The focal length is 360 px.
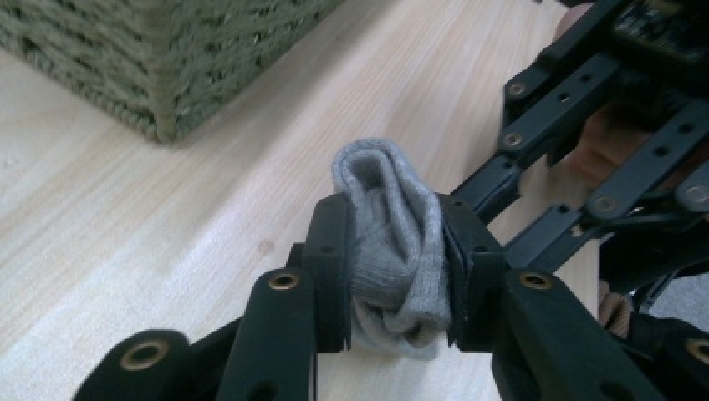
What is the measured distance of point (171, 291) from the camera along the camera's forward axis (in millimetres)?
114

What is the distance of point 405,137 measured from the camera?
0.609ft

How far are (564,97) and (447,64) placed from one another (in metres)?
0.117

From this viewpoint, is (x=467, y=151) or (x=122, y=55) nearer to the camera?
(x=122, y=55)

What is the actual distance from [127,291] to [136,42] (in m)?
0.073

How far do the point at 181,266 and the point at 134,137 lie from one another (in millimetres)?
54

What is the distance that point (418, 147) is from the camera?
0.186 meters

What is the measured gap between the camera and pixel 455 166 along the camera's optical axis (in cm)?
19.0

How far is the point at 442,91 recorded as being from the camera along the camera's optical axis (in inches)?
8.55

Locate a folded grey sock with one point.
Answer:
[393,243]

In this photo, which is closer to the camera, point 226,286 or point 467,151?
point 226,286

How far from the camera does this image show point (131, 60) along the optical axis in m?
0.108

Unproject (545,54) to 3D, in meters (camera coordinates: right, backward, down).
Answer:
(0.072, -0.134, -0.054)

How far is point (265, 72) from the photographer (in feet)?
0.565

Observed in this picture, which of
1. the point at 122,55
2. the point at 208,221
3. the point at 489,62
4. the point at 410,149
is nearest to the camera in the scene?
the point at 122,55

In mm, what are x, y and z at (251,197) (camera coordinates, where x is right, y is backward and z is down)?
(-39, -139, -1)

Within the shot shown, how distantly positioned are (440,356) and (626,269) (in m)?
0.336

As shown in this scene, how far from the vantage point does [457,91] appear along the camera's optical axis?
8.78 inches
